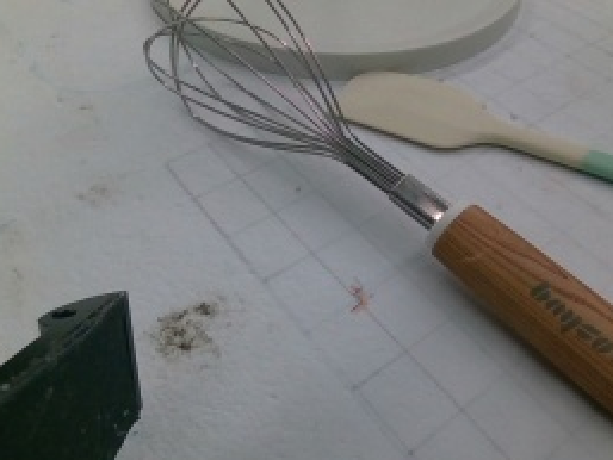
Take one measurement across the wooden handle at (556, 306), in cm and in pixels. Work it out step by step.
Real size ≈ 2.2 cm
Endpoints: (527, 340), (578, 282)
Size in the image = √((578 - 527)² + (340 - 282)²) = 77 px
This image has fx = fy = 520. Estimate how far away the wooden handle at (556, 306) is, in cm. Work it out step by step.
Depth = focal length × real size / size in the image = 520 × 2.2 / 77 = 14.9 cm
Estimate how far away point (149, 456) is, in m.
0.136
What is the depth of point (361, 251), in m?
0.179
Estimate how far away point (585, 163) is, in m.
0.202
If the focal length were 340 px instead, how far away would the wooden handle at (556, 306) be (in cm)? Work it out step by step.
Depth = focal length × real size / size in the image = 340 × 2.2 / 77 = 9.7 cm
